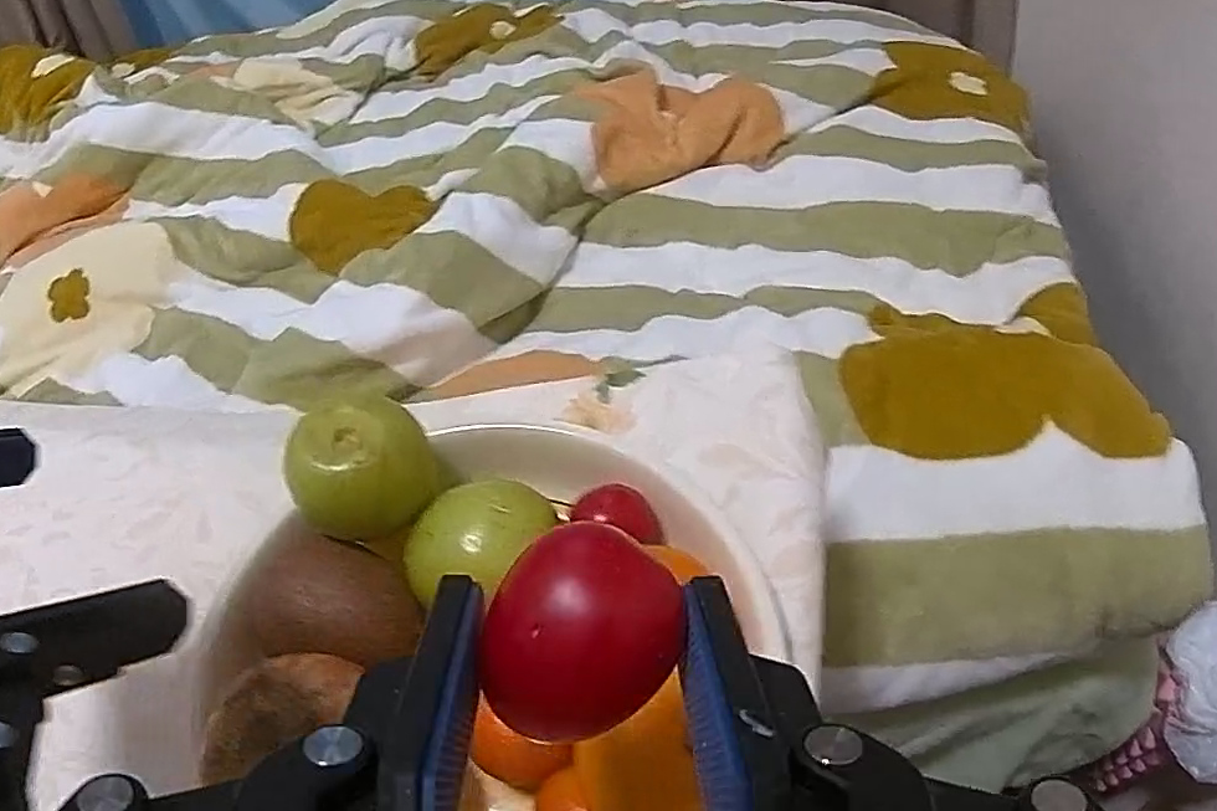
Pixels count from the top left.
1. If depth is the z coordinate along the optical axis, pointing away from the lens, is the depth of the kiwi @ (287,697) higher than that of the red tomato @ (584,624)?
Yes
2. Hooking the kiwi and towing it leftward across the picture would take it which way, away from the centre or toward the centre?
Away from the centre
3. In a mirror-image copy of the picture, is the red tomato @ (584,624) farther right than the kiwi?
No
